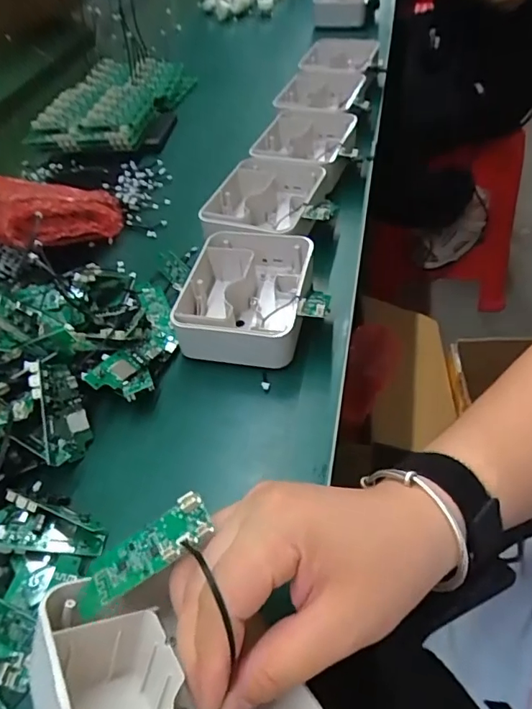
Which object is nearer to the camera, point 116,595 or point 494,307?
point 116,595

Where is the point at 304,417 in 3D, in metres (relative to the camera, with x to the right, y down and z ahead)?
(0.028, 0.046, 0.361)

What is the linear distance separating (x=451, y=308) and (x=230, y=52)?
33.05 inches

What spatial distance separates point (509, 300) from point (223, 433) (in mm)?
1240

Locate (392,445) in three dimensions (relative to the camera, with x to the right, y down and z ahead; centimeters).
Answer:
(19.9, 14.2, 77.1)

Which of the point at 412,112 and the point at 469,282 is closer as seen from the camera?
the point at 412,112

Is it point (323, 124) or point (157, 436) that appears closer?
point (157, 436)

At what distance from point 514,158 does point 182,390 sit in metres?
1.066

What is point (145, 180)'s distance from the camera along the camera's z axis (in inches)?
23.47

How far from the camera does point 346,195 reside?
21.84 inches

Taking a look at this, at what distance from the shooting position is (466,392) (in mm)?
838

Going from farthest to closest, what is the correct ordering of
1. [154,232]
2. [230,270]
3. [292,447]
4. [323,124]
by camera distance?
[323,124] → [154,232] → [230,270] → [292,447]

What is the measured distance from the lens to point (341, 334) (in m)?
0.416

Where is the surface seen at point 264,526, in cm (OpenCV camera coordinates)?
(-0.1, 7.2, 20.6)

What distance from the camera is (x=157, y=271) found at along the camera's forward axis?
48.5 centimetres

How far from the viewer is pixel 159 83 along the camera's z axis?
76.0 centimetres

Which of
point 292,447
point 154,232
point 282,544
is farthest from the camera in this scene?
point 154,232

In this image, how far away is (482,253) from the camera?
1.257 meters

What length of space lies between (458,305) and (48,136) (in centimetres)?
109.4

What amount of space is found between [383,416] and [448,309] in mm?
682

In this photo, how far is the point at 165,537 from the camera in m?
0.233

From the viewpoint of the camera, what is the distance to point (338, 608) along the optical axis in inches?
8.01

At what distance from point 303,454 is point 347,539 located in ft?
0.440
